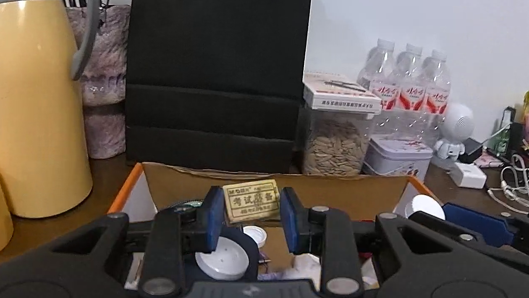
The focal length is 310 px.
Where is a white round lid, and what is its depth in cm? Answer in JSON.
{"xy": [221, 259], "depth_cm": 21.5}
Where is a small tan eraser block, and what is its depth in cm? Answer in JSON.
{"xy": [250, 203], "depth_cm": 15.1}
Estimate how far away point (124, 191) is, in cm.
26.6
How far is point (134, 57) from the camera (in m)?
0.416
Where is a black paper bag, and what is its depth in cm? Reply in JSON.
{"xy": [218, 61], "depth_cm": 42.3}
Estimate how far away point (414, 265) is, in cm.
6.3
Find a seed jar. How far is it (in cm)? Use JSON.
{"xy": [336, 141], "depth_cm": 45.4}
